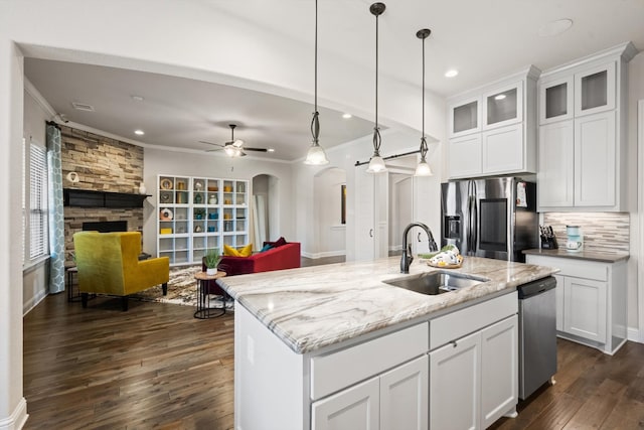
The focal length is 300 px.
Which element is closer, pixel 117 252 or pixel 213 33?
pixel 213 33

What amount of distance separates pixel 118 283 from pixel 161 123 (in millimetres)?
2855

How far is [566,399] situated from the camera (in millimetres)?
2152

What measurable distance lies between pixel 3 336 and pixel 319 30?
3.03 metres

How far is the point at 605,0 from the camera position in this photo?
222 centimetres

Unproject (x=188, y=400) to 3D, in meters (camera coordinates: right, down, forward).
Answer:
(-0.97, 1.34, 2.16)

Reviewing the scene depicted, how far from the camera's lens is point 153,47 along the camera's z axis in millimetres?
2031

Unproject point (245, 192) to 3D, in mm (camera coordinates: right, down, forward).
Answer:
(-2120, -610, 8203)

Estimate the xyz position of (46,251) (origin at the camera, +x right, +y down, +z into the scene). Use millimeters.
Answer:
(-4334, 570, 4691)

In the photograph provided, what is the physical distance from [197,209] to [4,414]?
19.9 feet

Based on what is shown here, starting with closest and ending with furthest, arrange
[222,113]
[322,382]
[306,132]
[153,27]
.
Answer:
[322,382], [153,27], [222,113], [306,132]

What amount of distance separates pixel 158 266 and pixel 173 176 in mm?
3311

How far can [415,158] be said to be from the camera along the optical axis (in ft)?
18.8

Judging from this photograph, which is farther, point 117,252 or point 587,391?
point 117,252

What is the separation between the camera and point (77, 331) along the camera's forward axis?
131 inches

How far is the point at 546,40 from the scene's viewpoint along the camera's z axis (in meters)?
2.75

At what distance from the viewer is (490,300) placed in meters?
1.76

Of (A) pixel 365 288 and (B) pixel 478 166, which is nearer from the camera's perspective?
(A) pixel 365 288

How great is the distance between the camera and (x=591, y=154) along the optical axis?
307 centimetres

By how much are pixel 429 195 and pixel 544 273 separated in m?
2.14

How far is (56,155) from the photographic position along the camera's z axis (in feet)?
15.6

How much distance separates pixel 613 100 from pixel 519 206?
1.29 meters

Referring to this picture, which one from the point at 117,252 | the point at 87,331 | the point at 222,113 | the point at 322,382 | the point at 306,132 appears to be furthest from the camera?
the point at 306,132
